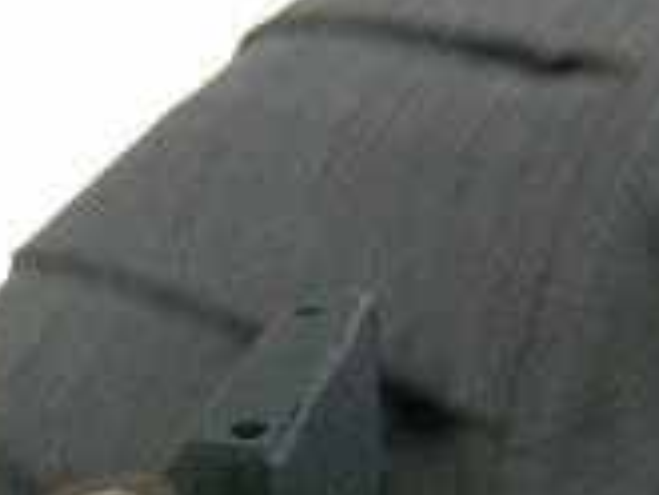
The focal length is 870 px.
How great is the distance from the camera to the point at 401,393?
12.8 cm

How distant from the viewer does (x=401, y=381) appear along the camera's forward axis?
0.128 meters

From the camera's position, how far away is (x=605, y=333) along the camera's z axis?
11.9 cm

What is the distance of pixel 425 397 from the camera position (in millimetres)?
125

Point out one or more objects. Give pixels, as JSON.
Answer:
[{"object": "garment", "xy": [649, 233]}]

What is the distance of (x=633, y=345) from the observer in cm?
11.8

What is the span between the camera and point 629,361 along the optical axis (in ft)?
0.383

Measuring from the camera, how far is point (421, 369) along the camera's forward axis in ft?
0.418
